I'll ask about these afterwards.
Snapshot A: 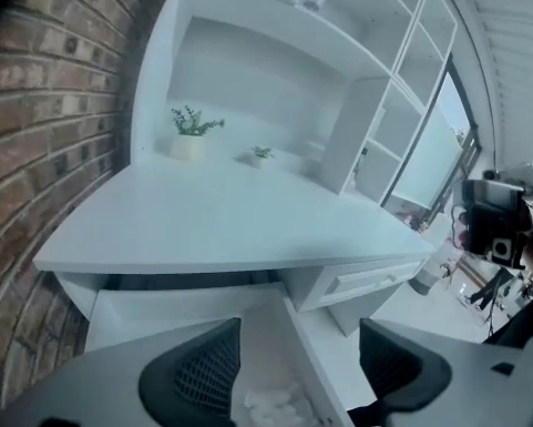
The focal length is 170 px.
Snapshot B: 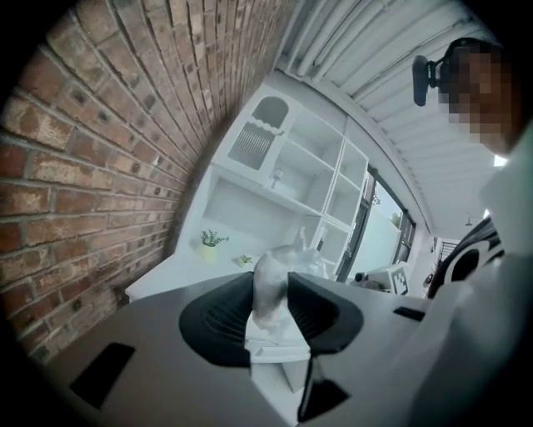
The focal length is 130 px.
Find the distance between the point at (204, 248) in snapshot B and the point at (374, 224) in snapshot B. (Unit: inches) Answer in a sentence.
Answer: The point at (204, 248) in snapshot B and the point at (374, 224) in snapshot B are 94.7in apart.
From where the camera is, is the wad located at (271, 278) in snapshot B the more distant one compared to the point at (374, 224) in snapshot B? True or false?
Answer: False.
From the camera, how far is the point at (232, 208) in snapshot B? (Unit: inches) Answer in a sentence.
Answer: The point at (232, 208) in snapshot B is at a depth of 35.3in.
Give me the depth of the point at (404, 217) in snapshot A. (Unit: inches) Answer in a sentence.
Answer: The camera sees the point at (404, 217) in snapshot A at a depth of 77.7in.
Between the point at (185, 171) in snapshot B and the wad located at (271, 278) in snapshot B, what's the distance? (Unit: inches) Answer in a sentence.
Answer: The point at (185, 171) in snapshot B and the wad located at (271, 278) in snapshot B sit about 28.4in from each other.
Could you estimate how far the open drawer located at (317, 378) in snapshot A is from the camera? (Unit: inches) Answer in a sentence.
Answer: The camera sees the open drawer located at (317, 378) in snapshot A at a depth of 6.5in.
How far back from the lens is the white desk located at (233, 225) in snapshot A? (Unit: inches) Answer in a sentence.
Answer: The distance from the camera to the white desk located at (233, 225) in snapshot A is 10.3in.
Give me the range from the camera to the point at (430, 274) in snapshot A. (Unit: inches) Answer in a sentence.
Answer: Seen from the camera, the point at (430, 274) in snapshot A lies at a depth of 43.7in.
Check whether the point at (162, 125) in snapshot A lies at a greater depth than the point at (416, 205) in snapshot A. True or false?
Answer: False.
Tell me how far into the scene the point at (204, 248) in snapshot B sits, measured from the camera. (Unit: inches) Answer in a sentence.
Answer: The estimated depth of the point at (204, 248) in snapshot B from the camera is 26.3in.
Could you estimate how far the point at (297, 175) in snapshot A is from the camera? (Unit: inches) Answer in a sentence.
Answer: The distance between the lens and the point at (297, 175) in snapshot A is 28.4in.
